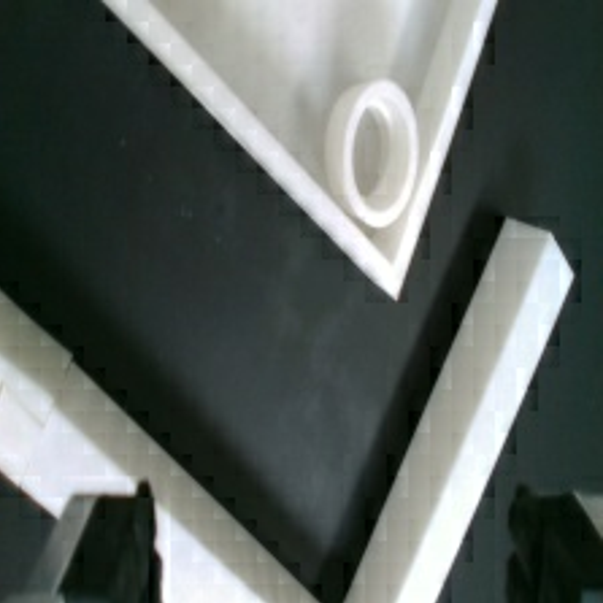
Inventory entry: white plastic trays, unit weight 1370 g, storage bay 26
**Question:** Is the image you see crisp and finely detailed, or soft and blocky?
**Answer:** Soft and blocky

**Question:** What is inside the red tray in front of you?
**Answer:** The tray is white, not red; it holds a white ring.

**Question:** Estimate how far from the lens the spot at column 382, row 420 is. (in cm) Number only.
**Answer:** 22.1

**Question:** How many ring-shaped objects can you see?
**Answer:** One

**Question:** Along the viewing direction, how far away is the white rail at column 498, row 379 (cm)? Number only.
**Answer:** 20.3

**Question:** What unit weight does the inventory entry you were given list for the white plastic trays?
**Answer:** 1370 g

